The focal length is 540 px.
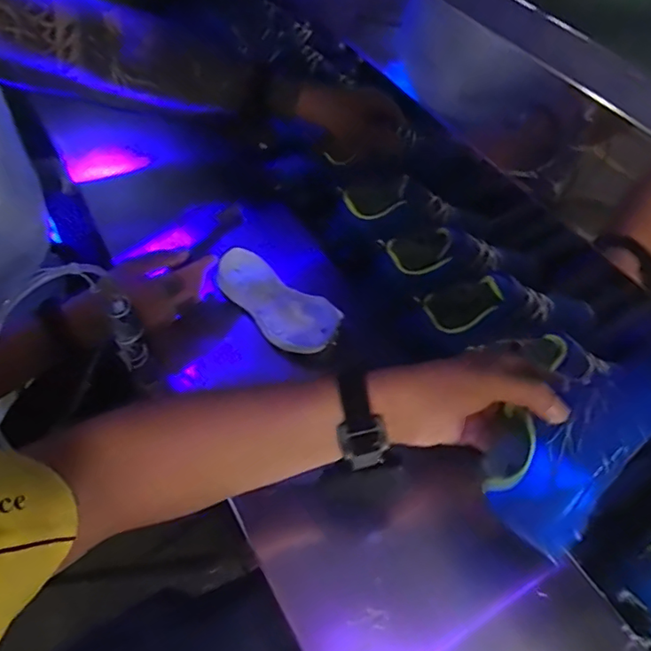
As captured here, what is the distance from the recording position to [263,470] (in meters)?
0.41

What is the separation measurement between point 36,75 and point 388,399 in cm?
60.5

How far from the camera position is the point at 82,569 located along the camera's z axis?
1.08 m

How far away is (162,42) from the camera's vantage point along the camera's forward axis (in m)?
0.63

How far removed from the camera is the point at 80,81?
667 millimetres

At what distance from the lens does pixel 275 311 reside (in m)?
0.62

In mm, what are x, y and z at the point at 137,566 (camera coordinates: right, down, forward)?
(-384, 493, 1104)

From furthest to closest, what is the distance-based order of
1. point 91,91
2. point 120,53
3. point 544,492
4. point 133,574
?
point 133,574, point 91,91, point 120,53, point 544,492

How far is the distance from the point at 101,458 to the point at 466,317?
404 millimetres

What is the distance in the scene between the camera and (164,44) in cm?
63.2

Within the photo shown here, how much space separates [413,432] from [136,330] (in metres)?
0.26

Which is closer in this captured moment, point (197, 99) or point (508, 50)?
point (197, 99)

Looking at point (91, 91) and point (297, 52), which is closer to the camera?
point (91, 91)

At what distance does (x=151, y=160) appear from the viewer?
0.78m

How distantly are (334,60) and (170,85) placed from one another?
38.0 cm

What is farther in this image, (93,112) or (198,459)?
(93,112)

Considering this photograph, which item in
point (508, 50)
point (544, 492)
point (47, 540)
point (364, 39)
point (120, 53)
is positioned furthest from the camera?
point (364, 39)

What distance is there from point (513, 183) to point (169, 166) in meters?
0.50

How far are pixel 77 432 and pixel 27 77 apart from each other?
52.6 cm

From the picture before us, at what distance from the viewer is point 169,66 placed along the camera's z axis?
0.66 meters

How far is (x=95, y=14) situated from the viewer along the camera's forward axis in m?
0.63

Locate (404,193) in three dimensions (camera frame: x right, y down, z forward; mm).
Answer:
(101, -168, 686)

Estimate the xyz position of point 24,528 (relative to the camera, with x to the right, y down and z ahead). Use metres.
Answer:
(-0.161, 0.108, 0.288)
